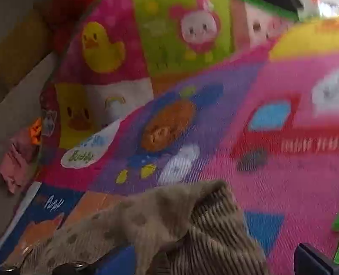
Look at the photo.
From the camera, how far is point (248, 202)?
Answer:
~0.21 m
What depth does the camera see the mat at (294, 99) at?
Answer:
~0.26 m
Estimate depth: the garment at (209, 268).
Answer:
~0.16 m
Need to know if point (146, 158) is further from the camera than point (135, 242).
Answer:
yes
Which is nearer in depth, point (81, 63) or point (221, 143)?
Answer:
point (221, 143)
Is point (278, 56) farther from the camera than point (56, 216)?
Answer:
no
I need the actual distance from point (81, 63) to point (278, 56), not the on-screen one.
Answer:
~0.52 m
